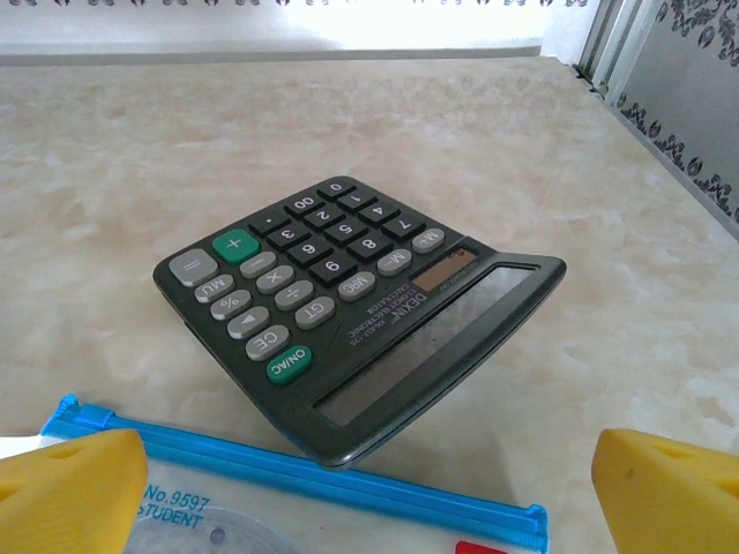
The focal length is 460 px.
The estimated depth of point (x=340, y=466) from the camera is 13 cm.
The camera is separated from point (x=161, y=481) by 15 cm.
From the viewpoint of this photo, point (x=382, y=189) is 27 cm away.
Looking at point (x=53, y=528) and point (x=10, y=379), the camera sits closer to point (x=53, y=528).
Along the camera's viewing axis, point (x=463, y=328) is 16 cm out.
